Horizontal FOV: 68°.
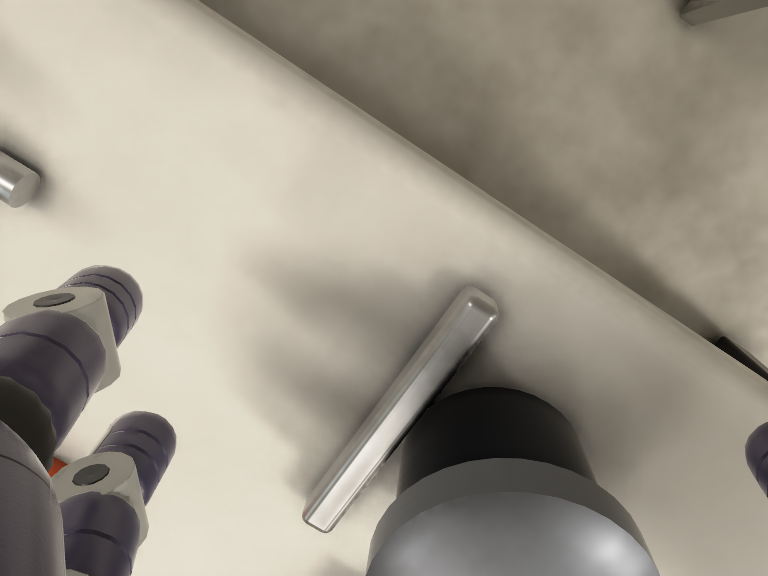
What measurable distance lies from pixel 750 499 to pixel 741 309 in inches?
33.62

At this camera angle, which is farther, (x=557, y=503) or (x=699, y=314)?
(x=699, y=314)

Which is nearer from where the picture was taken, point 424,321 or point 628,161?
point 424,321

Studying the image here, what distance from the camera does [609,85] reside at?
952mm

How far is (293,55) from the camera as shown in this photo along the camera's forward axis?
0.986 meters

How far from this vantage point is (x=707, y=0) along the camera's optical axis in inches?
32.31

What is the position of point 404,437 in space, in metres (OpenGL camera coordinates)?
(0.012, -0.084, -0.320)

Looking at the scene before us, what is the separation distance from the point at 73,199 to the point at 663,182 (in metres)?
0.959

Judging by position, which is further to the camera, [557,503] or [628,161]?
[628,161]

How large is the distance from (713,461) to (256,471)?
274 mm

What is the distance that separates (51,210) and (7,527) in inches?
11.25

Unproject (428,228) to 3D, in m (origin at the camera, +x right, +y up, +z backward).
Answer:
(0.023, 0.031, -0.299)

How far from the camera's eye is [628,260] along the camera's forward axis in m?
1.045

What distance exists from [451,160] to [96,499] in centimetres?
92.2

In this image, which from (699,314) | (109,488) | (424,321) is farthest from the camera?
(699,314)

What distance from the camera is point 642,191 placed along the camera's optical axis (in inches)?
39.46

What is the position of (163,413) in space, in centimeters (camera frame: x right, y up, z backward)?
(-13.8, -7.8, -35.4)

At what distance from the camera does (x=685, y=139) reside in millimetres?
968

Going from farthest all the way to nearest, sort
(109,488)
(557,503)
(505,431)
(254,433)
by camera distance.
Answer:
(254,433) > (505,431) > (557,503) > (109,488)

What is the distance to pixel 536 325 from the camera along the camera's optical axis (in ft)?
1.019

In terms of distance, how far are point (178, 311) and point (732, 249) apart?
1020 mm

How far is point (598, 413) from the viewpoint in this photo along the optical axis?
1.063 feet

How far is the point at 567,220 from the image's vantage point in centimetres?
103.2
